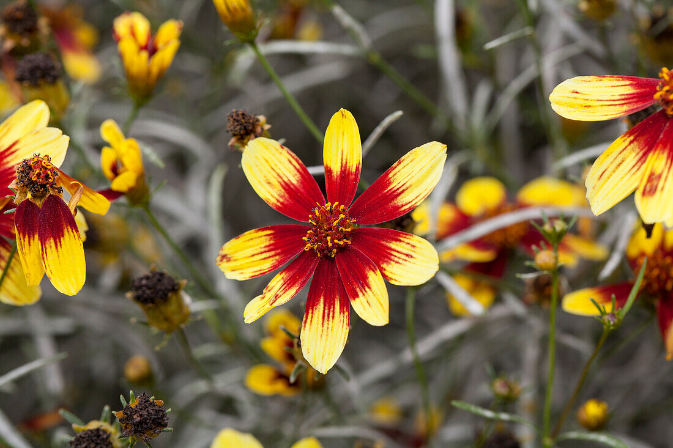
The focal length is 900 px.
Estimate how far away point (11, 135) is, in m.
0.195
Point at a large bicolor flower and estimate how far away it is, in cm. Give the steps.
Position in the image: (332, 236)
Opposite edges: (302, 351), (356, 125)
Size in pixels = sqrt((356 - 302)**2 + (351 - 125)**2) = 232 px
True size ~ 4.8 cm
Depth = focal length * true size / size in pixels = 900 * 4.8 / 232 = 18.6 cm
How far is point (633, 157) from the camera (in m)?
0.178
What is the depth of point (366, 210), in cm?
18.8
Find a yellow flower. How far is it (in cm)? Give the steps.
Position in the image: (145, 51)
Opposite edges: (144, 101), (145, 18)
Size in pixels = sqrt((145 - 144)**2 + (101 - 18)**2) = 83 px
True size ~ 2.1 cm
Depth = focal length * true size / size in pixels = 900 * 2.1 / 83 = 22.8 cm
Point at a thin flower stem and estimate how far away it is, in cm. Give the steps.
Position in the image: (417, 362)
Opposite edges: (408, 288), (428, 444)
Size in pixels = sqrt((428 - 408)**2 + (444 - 288)**2) = 157 px
True size ~ 3.8 cm
Depth = focal length * true size / size in pixels = 900 * 3.8 / 157 = 21.8 cm
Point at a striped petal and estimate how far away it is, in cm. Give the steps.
Position in the image: (325, 318)
Opposite edges: (321, 373), (329, 258)
Size in pixels = sqrt((329 - 321)**2 + (373 - 258)**2) = 115 px
True size ~ 2.3 cm
Depth = focal length * true size / size in pixels = 900 * 2.3 / 115 = 18.0 cm
